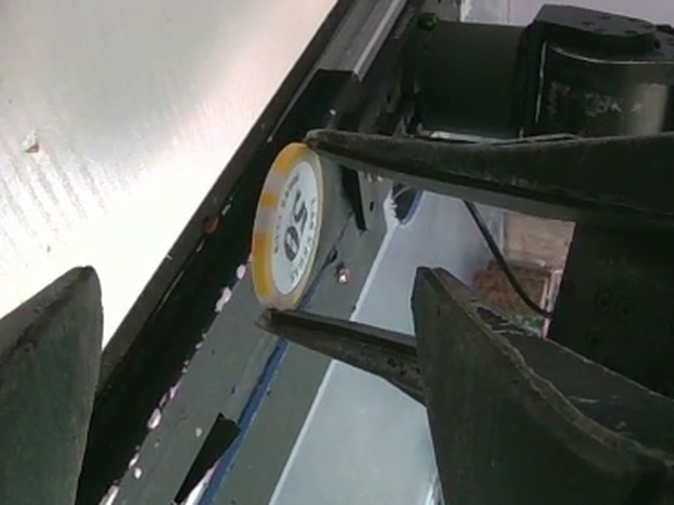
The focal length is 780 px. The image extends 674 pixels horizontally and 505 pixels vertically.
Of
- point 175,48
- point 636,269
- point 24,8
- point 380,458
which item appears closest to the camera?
point 24,8

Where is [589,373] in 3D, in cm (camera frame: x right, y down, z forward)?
(3.0, 1.4, 9.7)

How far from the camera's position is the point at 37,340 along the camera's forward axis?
10.1 centimetres

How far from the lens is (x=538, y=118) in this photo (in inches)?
15.43

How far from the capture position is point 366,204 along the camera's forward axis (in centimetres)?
40.3

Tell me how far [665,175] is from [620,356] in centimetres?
5.6

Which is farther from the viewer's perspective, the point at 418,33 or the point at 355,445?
the point at 355,445

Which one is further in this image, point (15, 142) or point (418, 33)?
point (418, 33)

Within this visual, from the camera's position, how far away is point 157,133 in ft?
0.764

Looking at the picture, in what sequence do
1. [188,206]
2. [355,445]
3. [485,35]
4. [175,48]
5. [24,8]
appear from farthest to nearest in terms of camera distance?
[355,445], [485,35], [188,206], [175,48], [24,8]

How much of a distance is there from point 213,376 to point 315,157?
0.448 feet

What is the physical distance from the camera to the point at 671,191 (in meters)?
0.151

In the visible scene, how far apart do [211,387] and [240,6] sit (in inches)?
5.53

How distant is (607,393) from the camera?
90 mm

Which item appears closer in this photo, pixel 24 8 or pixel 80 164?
pixel 24 8

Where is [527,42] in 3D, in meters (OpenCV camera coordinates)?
(0.095, -0.106, 0.395)

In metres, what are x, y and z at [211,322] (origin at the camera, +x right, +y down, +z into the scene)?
(-0.046, 0.025, 0.286)

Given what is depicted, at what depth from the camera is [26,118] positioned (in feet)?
0.585

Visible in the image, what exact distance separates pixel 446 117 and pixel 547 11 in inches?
2.93

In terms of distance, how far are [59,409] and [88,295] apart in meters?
0.024

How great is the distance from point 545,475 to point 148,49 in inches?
6.92

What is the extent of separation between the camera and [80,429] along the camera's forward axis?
4.98 inches

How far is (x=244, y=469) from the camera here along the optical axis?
0.331 m
